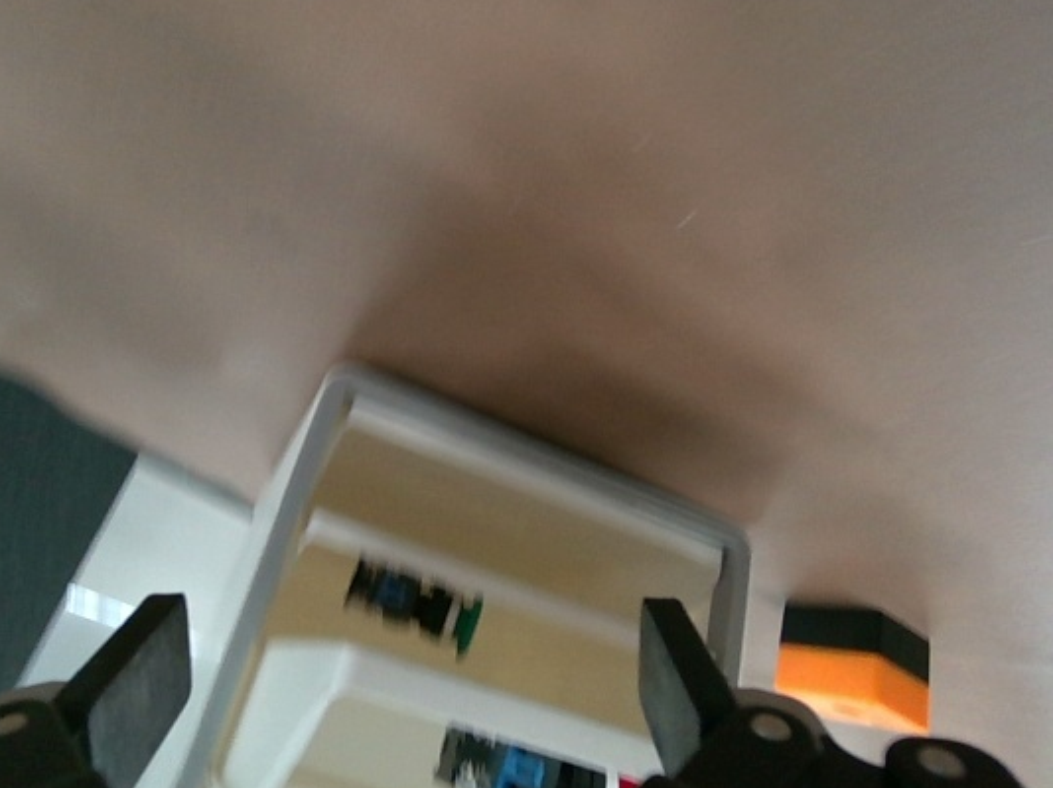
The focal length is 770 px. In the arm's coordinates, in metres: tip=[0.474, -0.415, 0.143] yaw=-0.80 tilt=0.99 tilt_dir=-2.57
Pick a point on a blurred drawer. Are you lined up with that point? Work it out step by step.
Blurred drawer: pixel (535, 469)
Going straight down, the gripper lands at: (568, 138)
Offset right in the image ≈ 0.011 m (measured in the arm's xy plane; from this camera angle, the point appears left of the landing spot)
Offset up in the image ≈ -0.249 m
Image right, in the arm's axes = (cos(yaw), sin(yaw)) = (cos(-0.80), sin(-0.80)) = (0.697, -0.717)
Image up, in the arm's axes = (-sin(yaw), cos(yaw)) = (0.717, 0.697)
Move = offset right × image right + offset up × image up = 0.011 × (0.697, -0.717) + (-0.249) × (0.717, 0.697) = (-0.171, -0.181) m
Goal = tip + move = (0.474, -0.415) + (-0.171, -0.181) = (0.303, -0.596) m
Length of the move = √((-0.171)² + (-0.181)²) = 0.249 m
Lined up (within 0.02 m)? 0.249 ≥ 0.02, so no
